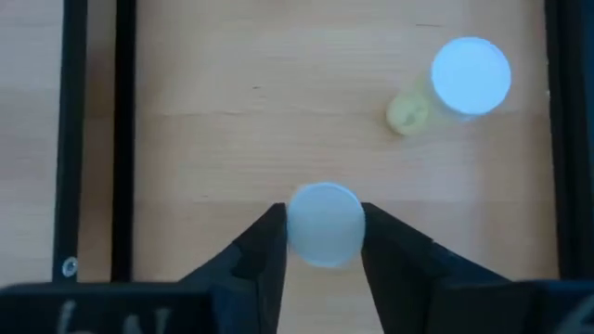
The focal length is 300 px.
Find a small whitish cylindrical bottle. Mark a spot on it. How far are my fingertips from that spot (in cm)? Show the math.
Where the fingertips would meet: pixel (325, 213), depth ≈ 10.9 cm
Small whitish cylindrical bottle: pixel (324, 224), depth ≈ 9.6 cm
Forward = object depth − fingertip depth = 9.6 − 10.9 = -1.3 cm
Right of the fingertips ≈ -0.1 cm
Down from the fingertips ≈ 0.1 cm
Straight-line distance = √(forward² + right² + down²) = √((-1.3)² + (-0.1)² + 0.1²) = 1.3 cm
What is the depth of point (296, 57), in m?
0.16
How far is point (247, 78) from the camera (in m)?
0.16
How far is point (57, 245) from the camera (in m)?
0.11
